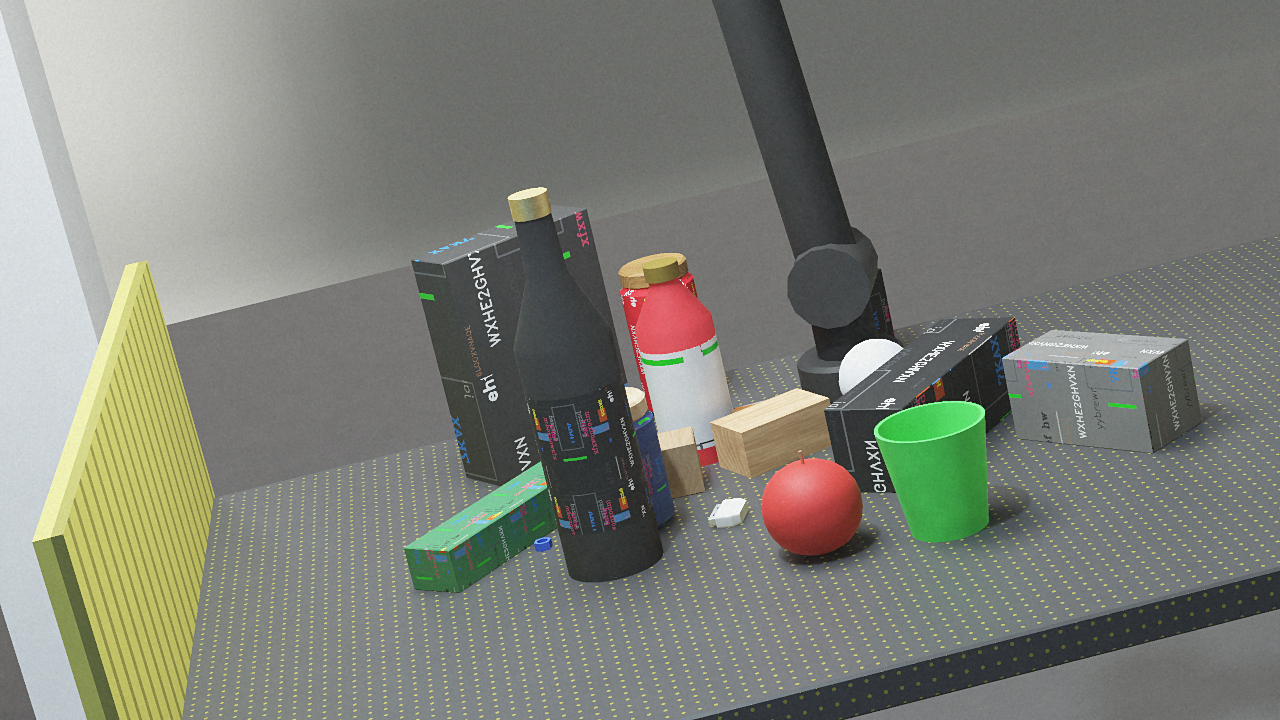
Q: How much distance separates the camera from the bottle at (579, 411)? (Unit: cm) Reply in plain English.
A: Depth: 198 centimeters.
Q: Find the depth of the box at (483, 535). (Unit: cm) Reply in plain English.
A: The camera is 208 centimeters from the box at (483, 535).
Q: What's the distance from my viewpoint to the spot at pixel (1070, 322)? (Unit: cm) Reply in plain English.
A: It's 237 centimeters away.
Q: The cup at (938, 468) is how far from the block at (772, 433)? (Unit: cm) Reply in plain English.
A: Roughly 28 centimeters.
Q: Say the depth of the cup at (938, 468). (Unit: cm) Reply in plain English.
A: I'd estimate 191 centimeters.
Q: the camera and the spot at pixel (674, 316) less than 390 centimeters apart? True or false?
A: True
Q: distance from camera to the block at (772, 433)? (Unit: cm) Reply in plain English.
A: That's 217 centimeters.
Q: Compare the depth of the spot at pixel (83, 546) and the spot at pixel (1092, 355); which is closer to the camera? Reply in plain English.
A: The spot at pixel (83, 546) is in front.
